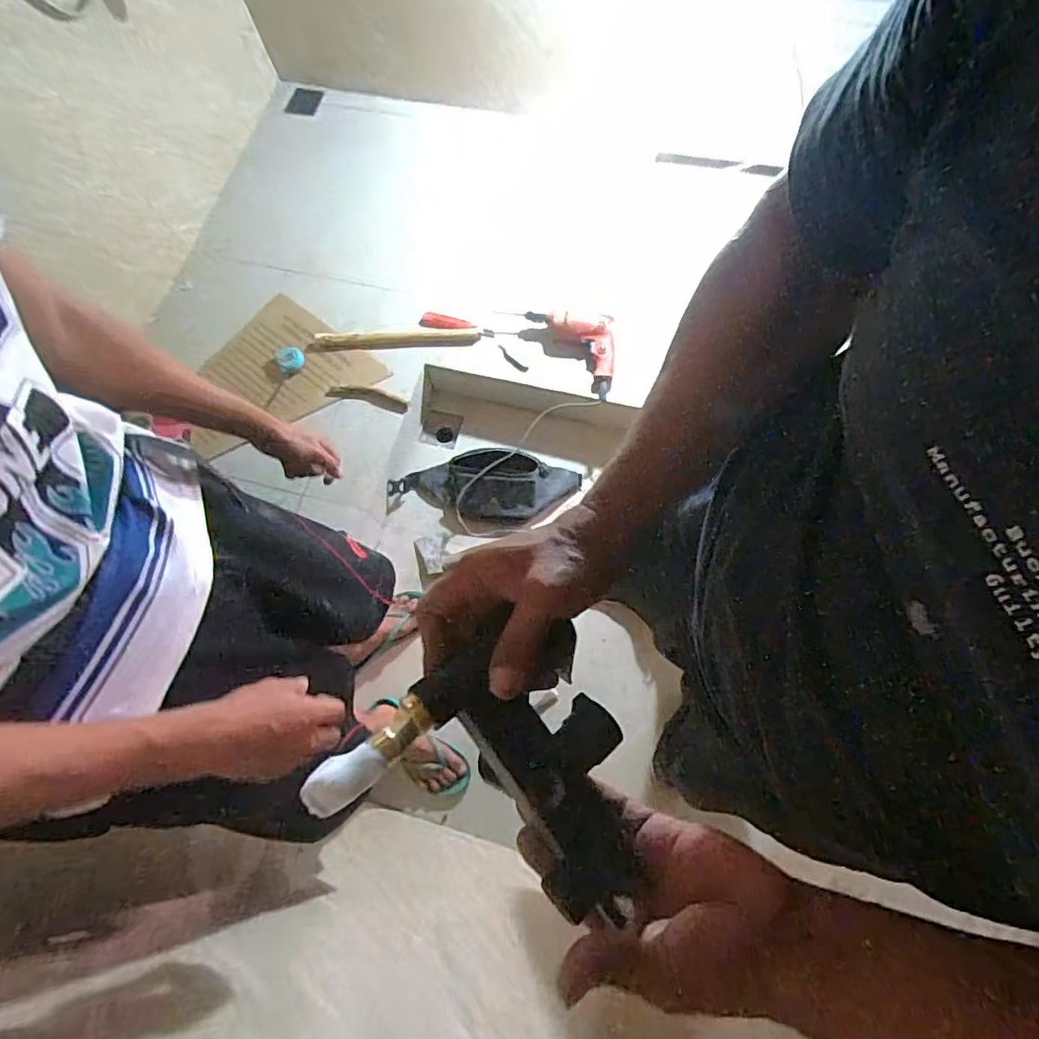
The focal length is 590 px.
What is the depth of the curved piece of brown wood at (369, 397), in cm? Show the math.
Edge pixels: (328, 390), (409, 407)
Physical size ≈ 20.8 cm
Size in pixels = sqrt((409 - 328)^2 + (407 - 390)^2) = 83 px
Distance = focal length * physical size / size in pixels = 590 * 20.8 / 83 = 147.9 cm
